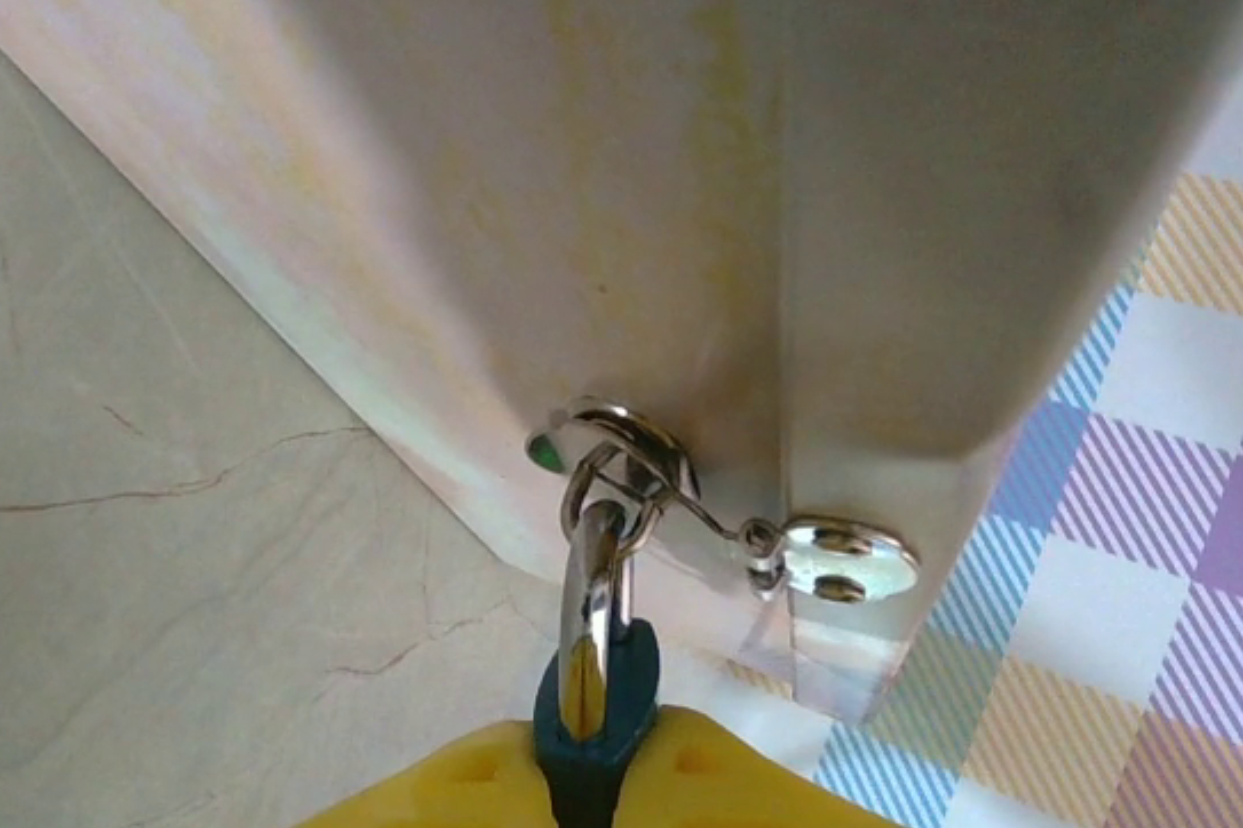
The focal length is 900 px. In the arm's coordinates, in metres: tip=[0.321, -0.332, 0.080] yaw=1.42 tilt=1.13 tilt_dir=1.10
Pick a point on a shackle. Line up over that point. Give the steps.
Shackle: pixel (598, 556)
Where the gripper would land: (158, 575)
Error right in the picture: about 0.006 m
Error up in the picture: about 0.026 m
Picture right, in the arm's axes = (cos(yaw), sin(yaw)) = (cos(1.42), sin(1.42)) = (0.150, 0.989)
Picture up, in the arm's axes = (-sin(yaw), cos(yaw)) = (-0.989, 0.150)
Move = error right * picture right + error up * picture up = 0.006 * (0.150, 0.989) + 0.026 * (-0.989, 0.150) = (-0.025, 0.010) m
New position = tip + move = (0.321, -0.332) + (-0.025, 0.010) = (0.296, -0.322) m
Length of the move = sqrt((-0.025)^2 + 0.010^2) = 0.027 m
Lined up to begin with (within 0.02 m)? 0.027 >= 0.02, so no
